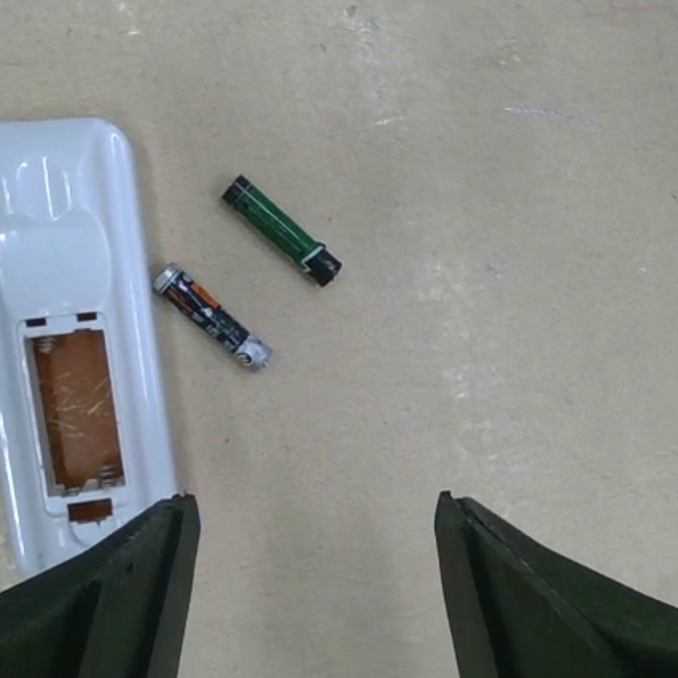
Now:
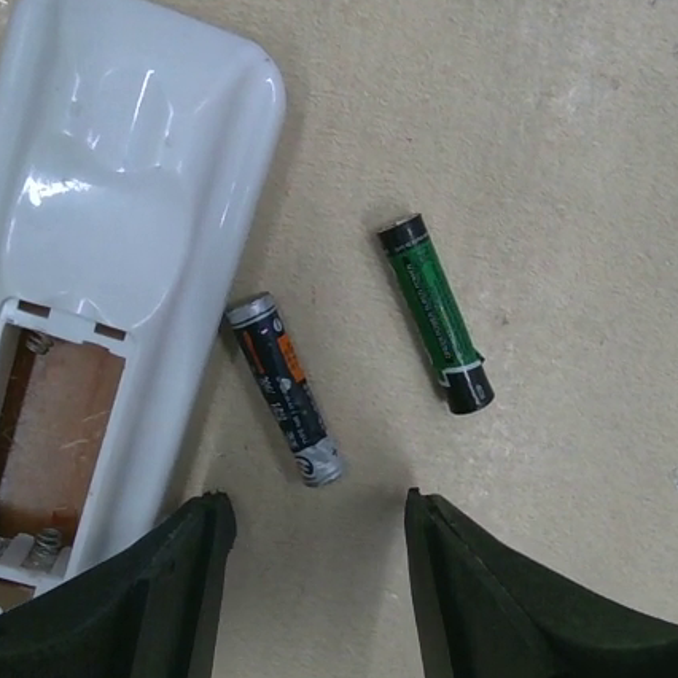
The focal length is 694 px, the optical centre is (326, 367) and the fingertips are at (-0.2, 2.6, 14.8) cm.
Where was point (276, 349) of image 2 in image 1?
[192, 293]
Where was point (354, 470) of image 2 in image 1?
[279, 353]
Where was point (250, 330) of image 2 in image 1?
[171, 288]
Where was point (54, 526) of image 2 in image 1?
[106, 464]
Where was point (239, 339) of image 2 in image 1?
[167, 296]
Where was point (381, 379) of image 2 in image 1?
[269, 288]
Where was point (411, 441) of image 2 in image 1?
[308, 319]
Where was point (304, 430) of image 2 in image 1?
[233, 335]
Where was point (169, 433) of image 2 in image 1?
[152, 376]
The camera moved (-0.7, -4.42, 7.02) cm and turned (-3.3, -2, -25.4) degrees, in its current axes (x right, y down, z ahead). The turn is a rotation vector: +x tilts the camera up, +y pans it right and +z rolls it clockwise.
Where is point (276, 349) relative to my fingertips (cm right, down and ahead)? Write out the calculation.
Same point in image 1: (192, 293)
Lens distortion: small
Without the rotation = (192, 293) rotated by (3.3, 2, 25.4) degrees = (269, 209)
Disparity in y = 209 - 349 = -140 px
Pixels from centre = 209 - 367 = -158 px
Depth = (focal length * move down - pixels from centre * move ahead) / disparity = (694 * (-4.42) - (-158) * 7.02) / (-140) = (-3067.48 - (-1109.16)) / (-140) = -1958.32 / (-140) = 14.0 cm
Right of the camera = (x - centre x) * depth / focal length = (276 - 326) * 14.0 / 694 = -1.0 cm
Down from the camera = (y - centre y) * depth / focal length = (349 - 367) * 14.0 / 694 = -0.4 cm
Offset = (right, down, depth) - fingertips = (-1.0, -0.4, 14.0) - (-0.2, 2.6, 14.8) = (-0.8, -3.0, -0.8) cm
Between the fingers? no
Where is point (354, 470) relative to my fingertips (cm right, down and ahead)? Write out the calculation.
Same point in image 1: (279, 353)
Lens distortion: small
Without the rotation = (279, 353) rotated by (3.3, 2, 25.4) degrees = (322, 301)
Disparity in y = 301 - 470 = -169 px
Pixels from centre = 301 - 367 = -66 px
Depth = (focal length * move down - pixels from centre * move ahead) / disparity = (694 * (-4.42) - (-66) * 7.02) / (-169) = (-3067.48 - (-463.32)) / (-169) = -2604.16 / (-169) = 15.4 cm
Right of the camera = (x - centre x) * depth / focal length = (354 - 326) * 15.4 / 694 = 0.6 cm
Down from the camera = (y - centre y) * depth / focal length = (470 - 367) * 15.4 / 694 = 2.3 cm
Offset = (right, down, depth) - fingertips = (0.6, 2.3, 15.4) - (-0.2, 2.6, 14.8) = (0.8, -0.3, 0.6) cm
Between the fingers? maybe
